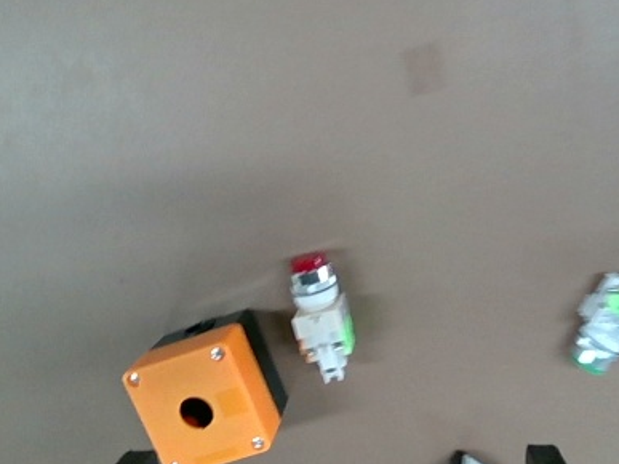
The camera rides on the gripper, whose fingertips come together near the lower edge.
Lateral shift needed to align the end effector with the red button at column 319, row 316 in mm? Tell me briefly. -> That's 33 millimetres to the left.
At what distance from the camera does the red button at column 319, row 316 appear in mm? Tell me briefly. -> That's 400 millimetres.
